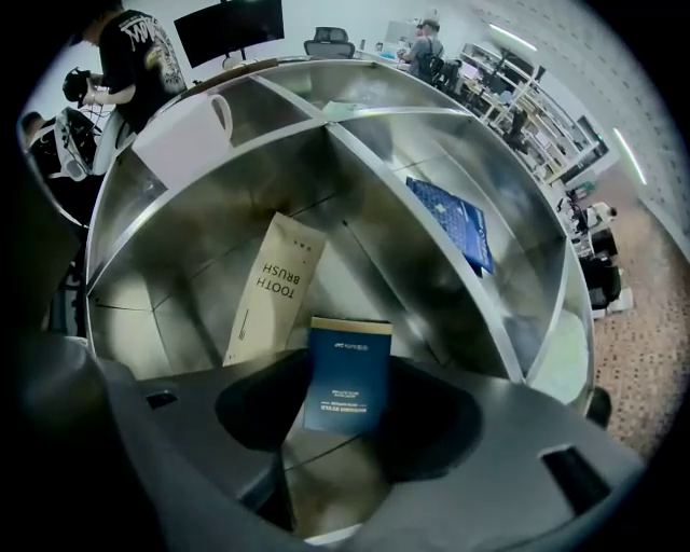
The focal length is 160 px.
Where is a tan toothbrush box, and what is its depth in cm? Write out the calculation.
Location: (272, 286)
Edges: (244, 286), (303, 306)
Size in pixels = √((303 - 244)² + (306 - 286)²) = 62 px
Physical size ≈ 4.5 cm
Depth = focal length · physical size / size in pixels = 160 · 4.5 / 62 = 11.6 cm
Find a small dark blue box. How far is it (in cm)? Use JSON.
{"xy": [347, 372], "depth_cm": 8.8}
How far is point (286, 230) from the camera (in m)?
0.12
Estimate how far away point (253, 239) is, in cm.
13.1
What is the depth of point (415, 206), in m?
0.07
